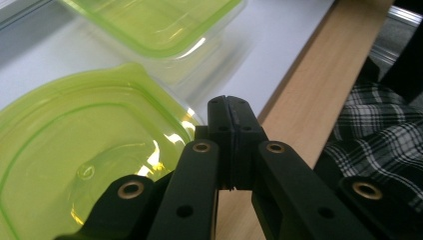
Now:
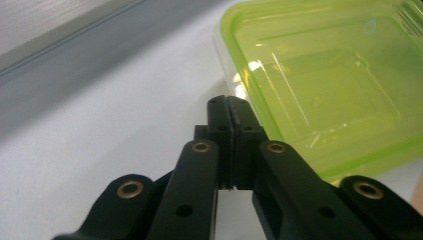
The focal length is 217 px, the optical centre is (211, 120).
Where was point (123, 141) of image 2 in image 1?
[62, 73]
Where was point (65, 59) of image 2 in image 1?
[15, 30]
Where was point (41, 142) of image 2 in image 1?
[2, 81]
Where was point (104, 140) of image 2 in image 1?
[48, 74]
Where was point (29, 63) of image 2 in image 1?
out of view
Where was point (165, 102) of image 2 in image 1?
[92, 46]
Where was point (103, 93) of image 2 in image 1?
[46, 47]
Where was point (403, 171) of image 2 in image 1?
[277, 64]
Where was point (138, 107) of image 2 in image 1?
[72, 52]
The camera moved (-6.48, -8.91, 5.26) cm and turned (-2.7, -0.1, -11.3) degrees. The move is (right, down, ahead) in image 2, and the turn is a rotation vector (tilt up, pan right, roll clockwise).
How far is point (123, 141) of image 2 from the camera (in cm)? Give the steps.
Same point in image 1: (62, 73)
Lens distortion: small
Without the rotation = (62, 73) rotated by (2.7, 0.1, 11.3) degrees = (74, 34)
Shift in y = 34 - 141 = -107 px
Pixels from centre = 34 - 120 = -86 px
Depth = (focal length * move down - pixels from centre * move ahead) / shift = (217 * (-8.91) - (-86) * 5.26) / (-107) = (-1933.47 - (-452.36)) / (-107) = -1481.11 / (-107) = 13.8 cm
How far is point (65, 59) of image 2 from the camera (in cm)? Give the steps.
Same point in image 1: (15, 30)
Lens distortion: small
Without the rotation = (15, 30) rotated by (2.7, 0.1, 11.3) degrees = (34, -20)
Shift in y = -20 - 59 = -79 px
Pixels from centre = -20 - 120 = -140 px
Depth = (focal length * move down - pixels from centre * move ahead) / shift = (217 * (-8.91) - (-140) * 5.26) / (-79) = (-1933.47 - (-736.4)) / (-79) = -1197.07 / (-79) = 15.2 cm
